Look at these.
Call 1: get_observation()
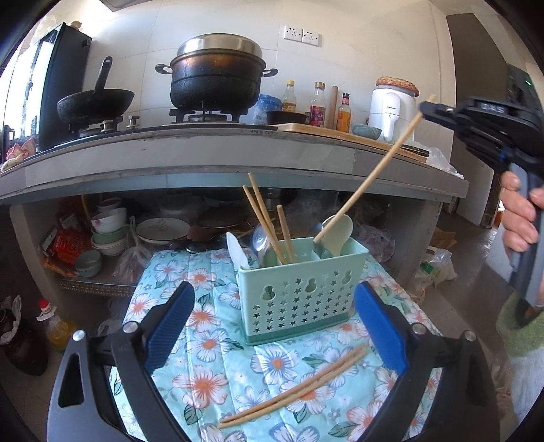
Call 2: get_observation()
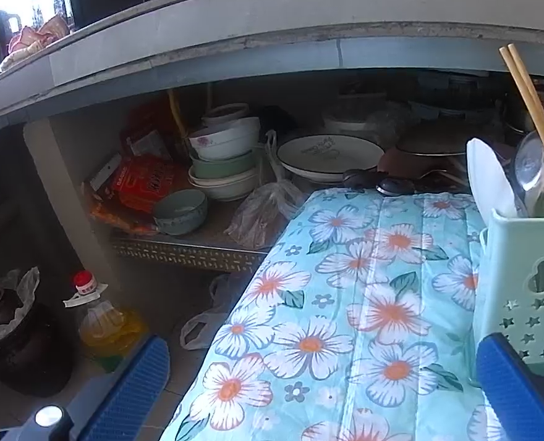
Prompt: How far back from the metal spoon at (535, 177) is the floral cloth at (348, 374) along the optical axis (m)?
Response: 0.05 meters

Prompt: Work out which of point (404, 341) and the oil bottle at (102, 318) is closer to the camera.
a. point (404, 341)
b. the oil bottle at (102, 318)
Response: a.

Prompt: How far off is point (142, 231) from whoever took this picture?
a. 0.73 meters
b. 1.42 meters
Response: a.

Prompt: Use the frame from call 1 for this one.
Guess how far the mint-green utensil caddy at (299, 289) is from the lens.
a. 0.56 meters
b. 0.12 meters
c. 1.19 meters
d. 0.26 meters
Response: d.

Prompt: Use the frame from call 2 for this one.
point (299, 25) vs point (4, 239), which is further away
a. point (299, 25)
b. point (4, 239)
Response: b.

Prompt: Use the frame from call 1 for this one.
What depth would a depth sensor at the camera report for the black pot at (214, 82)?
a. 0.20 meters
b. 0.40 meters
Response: b.

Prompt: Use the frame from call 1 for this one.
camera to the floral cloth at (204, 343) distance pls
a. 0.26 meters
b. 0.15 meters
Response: a.

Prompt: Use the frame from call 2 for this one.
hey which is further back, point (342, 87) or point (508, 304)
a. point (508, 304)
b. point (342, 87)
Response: b.

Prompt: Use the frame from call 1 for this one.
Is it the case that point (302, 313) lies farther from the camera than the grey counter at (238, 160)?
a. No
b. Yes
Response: a.

